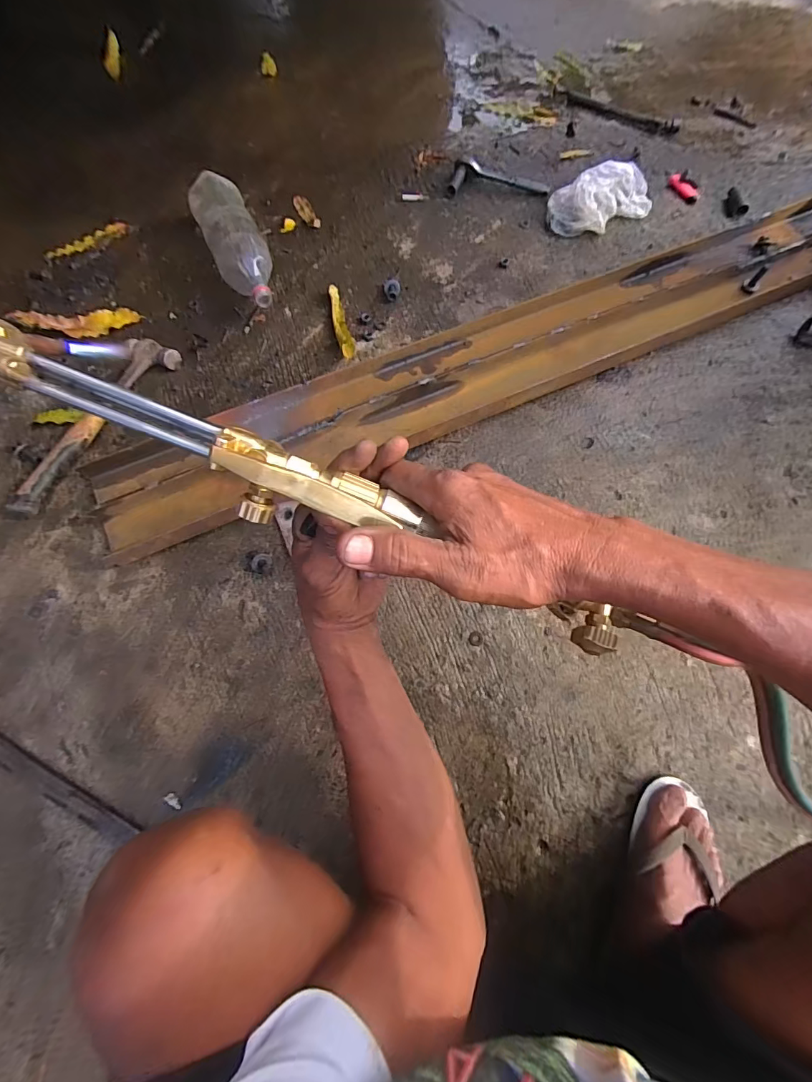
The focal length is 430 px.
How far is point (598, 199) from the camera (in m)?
0.774
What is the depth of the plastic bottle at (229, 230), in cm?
74.6
